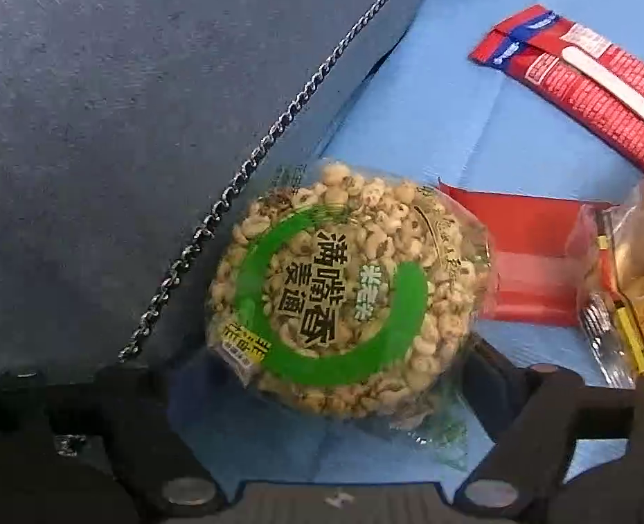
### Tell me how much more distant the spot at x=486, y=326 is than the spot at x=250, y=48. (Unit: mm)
approximately 28 millimeters

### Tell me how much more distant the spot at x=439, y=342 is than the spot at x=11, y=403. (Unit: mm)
approximately 49 millimeters

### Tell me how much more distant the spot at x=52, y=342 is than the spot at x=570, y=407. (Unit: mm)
approximately 31 millimeters

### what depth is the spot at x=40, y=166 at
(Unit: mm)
approximately 96 millimeters

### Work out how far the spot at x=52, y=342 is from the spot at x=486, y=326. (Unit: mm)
approximately 137 millimeters

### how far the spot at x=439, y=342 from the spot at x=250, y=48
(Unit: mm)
approximately 101 millimeters

